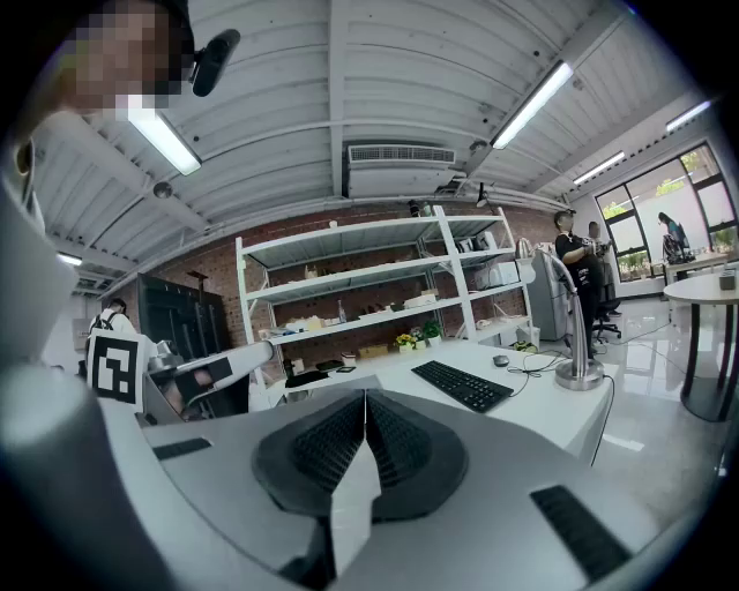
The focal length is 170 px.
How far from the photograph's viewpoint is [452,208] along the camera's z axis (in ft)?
7.565

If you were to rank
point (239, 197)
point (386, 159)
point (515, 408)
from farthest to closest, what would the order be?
1. point (239, 197)
2. point (386, 159)
3. point (515, 408)

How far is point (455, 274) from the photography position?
150.3 cm

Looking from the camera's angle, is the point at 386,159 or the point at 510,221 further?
the point at 510,221

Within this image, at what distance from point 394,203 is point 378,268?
1326 millimetres

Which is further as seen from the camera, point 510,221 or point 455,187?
point 510,221

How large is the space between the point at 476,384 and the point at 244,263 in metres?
1.710

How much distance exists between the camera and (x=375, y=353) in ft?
5.590

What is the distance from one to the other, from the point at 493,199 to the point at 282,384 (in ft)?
11.977

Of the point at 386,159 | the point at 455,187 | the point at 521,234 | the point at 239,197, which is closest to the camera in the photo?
the point at 386,159

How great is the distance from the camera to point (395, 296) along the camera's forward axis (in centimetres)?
202.8

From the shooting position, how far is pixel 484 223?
1733mm

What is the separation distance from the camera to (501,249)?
1603 mm

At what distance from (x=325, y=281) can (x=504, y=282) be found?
178.0 centimetres

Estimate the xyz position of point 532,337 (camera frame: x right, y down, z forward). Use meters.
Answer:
(1.872, 0.418, 1.571)

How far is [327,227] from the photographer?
2.028 metres

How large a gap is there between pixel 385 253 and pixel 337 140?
4.185ft

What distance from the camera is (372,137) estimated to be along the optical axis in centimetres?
142.5

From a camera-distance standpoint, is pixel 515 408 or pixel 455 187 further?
pixel 455 187

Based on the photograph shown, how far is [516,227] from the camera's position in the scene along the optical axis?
246.2 cm

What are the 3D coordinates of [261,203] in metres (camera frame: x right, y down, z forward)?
(-1.489, -1.338, 1.987)

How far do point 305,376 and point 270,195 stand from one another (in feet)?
7.313

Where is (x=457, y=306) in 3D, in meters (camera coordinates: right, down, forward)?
(1.131, 0.065, 2.133)
